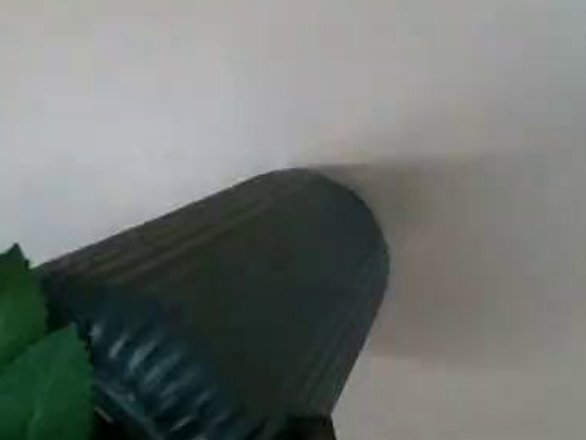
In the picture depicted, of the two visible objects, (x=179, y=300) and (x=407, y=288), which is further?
(x=407, y=288)

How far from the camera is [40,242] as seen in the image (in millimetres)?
377

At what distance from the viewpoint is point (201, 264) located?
5.87 inches

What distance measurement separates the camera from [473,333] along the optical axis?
290 millimetres

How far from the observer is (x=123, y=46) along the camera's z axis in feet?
1.086

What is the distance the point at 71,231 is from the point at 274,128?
148 millimetres

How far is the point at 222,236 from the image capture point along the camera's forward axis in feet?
0.569

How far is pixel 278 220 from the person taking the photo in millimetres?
208

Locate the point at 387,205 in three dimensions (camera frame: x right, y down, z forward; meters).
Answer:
(0.045, -0.007, 0.295)

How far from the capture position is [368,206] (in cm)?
29.8

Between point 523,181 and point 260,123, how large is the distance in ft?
0.423

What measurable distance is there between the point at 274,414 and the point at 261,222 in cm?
8.1

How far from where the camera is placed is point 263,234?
188 mm

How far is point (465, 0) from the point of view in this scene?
0.267 meters

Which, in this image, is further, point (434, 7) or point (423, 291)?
point (423, 291)

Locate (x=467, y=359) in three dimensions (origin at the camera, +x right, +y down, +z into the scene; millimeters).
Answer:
(84, 67, 294)

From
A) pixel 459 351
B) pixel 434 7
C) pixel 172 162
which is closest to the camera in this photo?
pixel 434 7

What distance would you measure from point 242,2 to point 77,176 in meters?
0.143

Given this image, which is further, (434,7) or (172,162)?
(172,162)

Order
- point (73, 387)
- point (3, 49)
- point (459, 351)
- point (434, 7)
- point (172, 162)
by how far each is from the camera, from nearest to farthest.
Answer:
point (73, 387), point (434, 7), point (459, 351), point (172, 162), point (3, 49)

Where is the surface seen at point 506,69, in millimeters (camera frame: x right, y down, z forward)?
(92, -65, 266)

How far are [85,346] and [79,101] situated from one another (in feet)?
0.867

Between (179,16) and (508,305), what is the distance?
0.218 m
